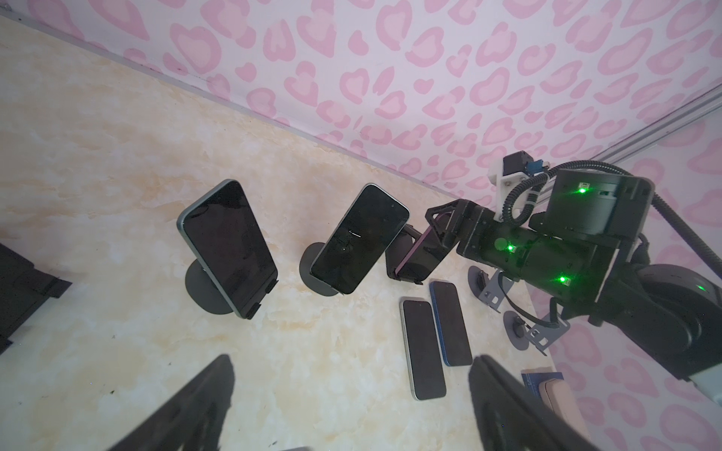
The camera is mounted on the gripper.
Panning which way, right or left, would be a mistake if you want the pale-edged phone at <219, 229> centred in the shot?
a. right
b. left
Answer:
a. right
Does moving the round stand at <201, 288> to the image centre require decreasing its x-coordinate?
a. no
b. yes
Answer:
a. no
